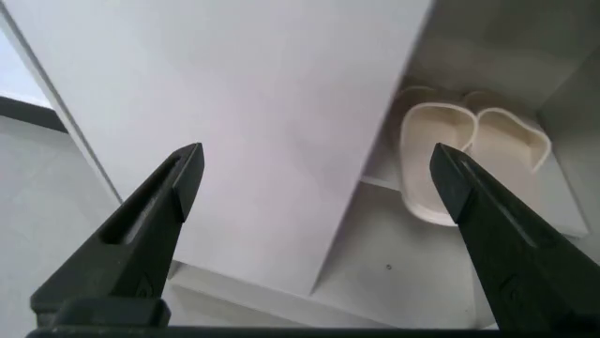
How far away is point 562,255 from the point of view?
72 millimetres

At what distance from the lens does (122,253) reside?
0.072 meters

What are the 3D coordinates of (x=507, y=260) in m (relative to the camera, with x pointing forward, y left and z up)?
(0.081, -0.056, -0.025)

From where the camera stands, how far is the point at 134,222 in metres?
0.086

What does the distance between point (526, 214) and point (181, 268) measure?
0.511 metres

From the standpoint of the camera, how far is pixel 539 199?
309 millimetres

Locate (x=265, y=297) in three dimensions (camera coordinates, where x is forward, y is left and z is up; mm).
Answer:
(441, 48, -186)

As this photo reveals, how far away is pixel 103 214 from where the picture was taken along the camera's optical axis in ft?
2.135

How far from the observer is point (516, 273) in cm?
7.7

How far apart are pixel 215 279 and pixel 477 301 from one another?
0.388 metres

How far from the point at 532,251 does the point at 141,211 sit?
0.104 m

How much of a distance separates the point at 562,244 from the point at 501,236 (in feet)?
0.042

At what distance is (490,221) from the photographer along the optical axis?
0.089 m

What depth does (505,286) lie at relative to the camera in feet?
0.266

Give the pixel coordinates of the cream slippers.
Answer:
(431, 145)
